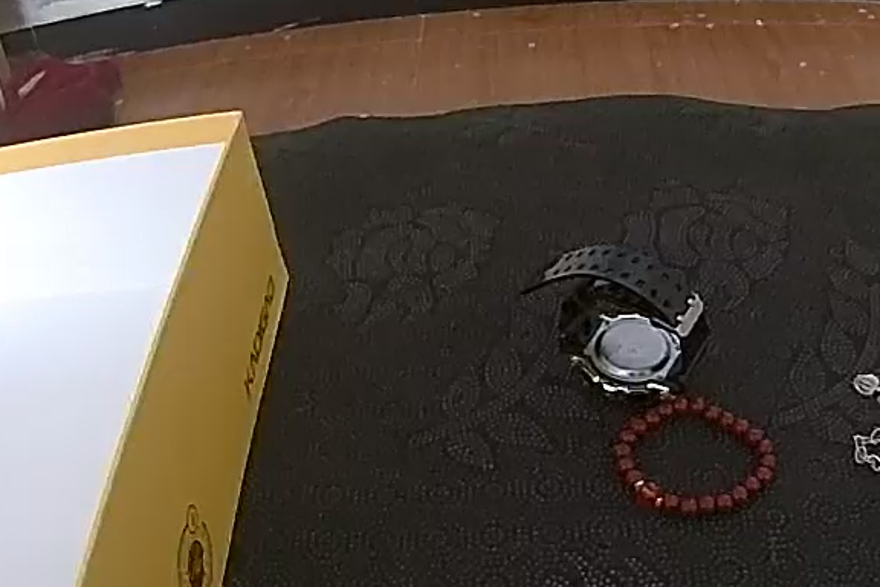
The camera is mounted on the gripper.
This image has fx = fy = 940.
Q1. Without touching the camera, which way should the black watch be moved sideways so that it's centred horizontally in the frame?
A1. left

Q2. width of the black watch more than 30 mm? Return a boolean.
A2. true

